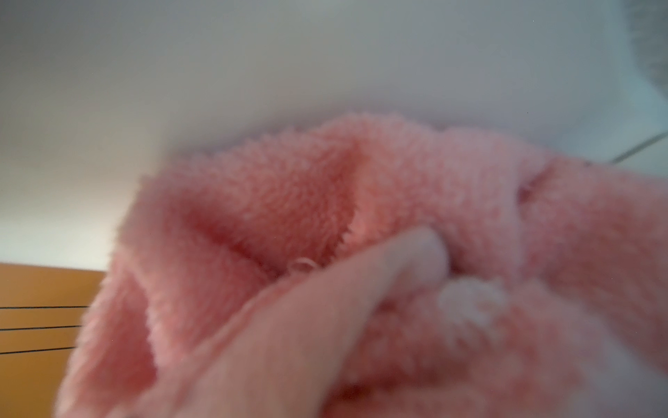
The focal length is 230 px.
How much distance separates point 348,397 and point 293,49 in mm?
75

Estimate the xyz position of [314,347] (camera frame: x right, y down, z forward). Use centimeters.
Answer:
(-0.3, 3.0, 5.3)

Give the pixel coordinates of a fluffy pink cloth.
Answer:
[324, 202]

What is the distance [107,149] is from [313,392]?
0.240 feet

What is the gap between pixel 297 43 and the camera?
51 millimetres

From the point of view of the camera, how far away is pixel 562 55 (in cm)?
5.9

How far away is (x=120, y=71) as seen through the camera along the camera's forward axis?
0.050 metres

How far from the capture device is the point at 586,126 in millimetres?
65

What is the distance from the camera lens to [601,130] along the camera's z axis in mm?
64

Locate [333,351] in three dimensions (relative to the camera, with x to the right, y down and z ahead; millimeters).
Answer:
(2, 31, 53)

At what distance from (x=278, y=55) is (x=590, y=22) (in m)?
0.075

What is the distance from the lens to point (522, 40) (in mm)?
57

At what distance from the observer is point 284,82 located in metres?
0.056

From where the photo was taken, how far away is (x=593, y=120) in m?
0.064

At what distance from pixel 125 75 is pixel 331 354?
72 mm
